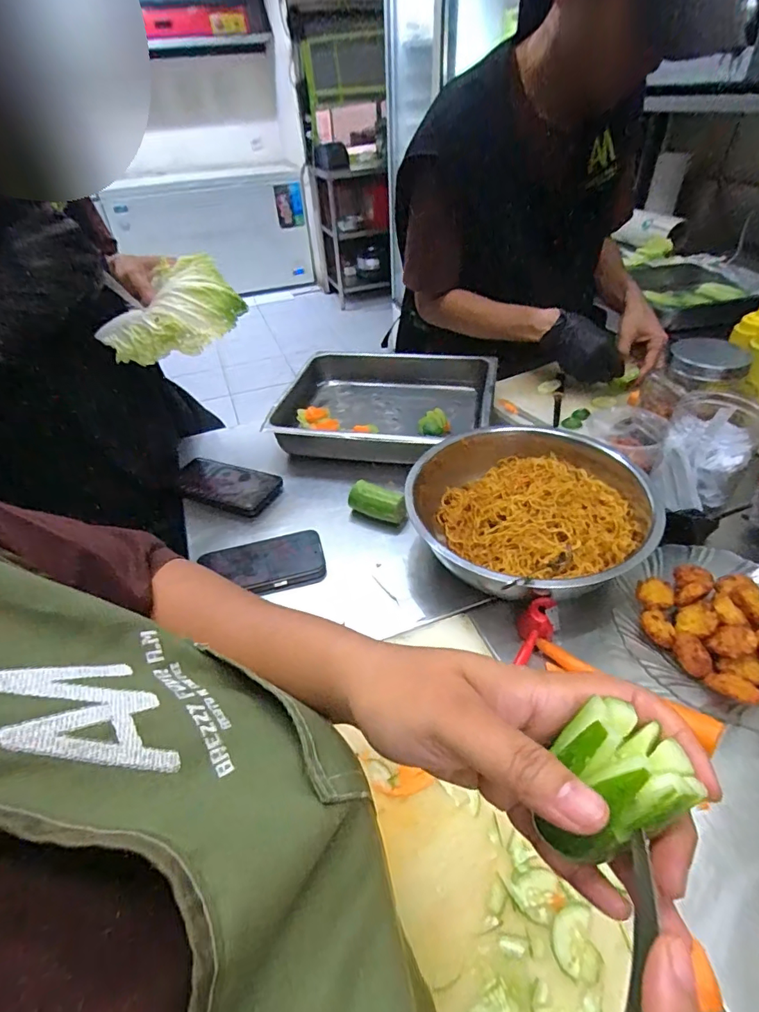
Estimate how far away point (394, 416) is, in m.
0.769
